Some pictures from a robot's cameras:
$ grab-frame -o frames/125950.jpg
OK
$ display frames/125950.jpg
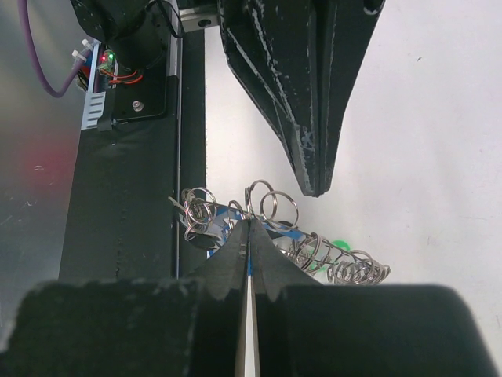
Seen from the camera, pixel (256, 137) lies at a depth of three hundred sixty-four millimetres.
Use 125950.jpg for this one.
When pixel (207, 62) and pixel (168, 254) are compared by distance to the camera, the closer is pixel (168, 254).
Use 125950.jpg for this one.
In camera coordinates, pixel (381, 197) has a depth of three hundred twenty-two millimetres.
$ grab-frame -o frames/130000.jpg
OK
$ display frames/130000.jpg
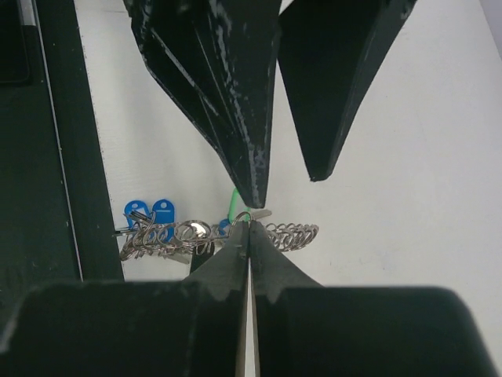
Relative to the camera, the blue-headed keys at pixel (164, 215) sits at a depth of three hundred five millimetres.
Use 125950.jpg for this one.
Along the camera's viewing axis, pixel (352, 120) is three hundred fifty-five millimetres out.
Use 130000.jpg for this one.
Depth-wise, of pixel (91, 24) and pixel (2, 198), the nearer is pixel (2, 198).
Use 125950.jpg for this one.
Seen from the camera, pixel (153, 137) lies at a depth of three hundred seventy-seven millimetres.
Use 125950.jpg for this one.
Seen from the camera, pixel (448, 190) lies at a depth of three hundred sixteen millimetres.
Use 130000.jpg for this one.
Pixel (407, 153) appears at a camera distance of four hundred forty-three millimetres.
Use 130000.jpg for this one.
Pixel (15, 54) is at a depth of two hundred ninety millimetres.
